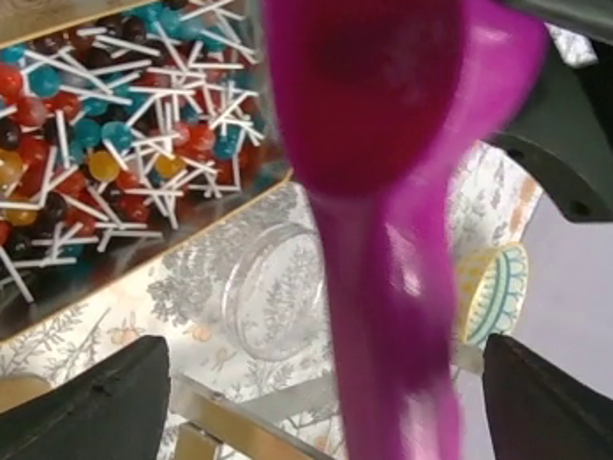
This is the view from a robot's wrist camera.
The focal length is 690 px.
Prompt: Could you estimate how far the candies at (x=69, y=129) is from the camera (cm)?
Response: 32.4

Prompt: Could you estimate how far the point at (x=552, y=346) is from the camera (cm)?
Response: 73.4

Prompt: Could you estimate how far the point at (x=4, y=155) is from the camera (cm)?
Response: 31.0

Prompt: Could you estimate how far the point at (x=476, y=108) is from the camera (cm)?
Response: 11.6

Prompt: Could you estimate how far the point at (x=400, y=247) is from the camera (cm)?
Response: 12.9

Prompt: Could you estimate how far the point at (x=231, y=321) is from the camera (cm)?
Response: 46.2

Prompt: 50 cm — is the point at (x=110, y=210) closer than that to the camera?
Response: Yes.

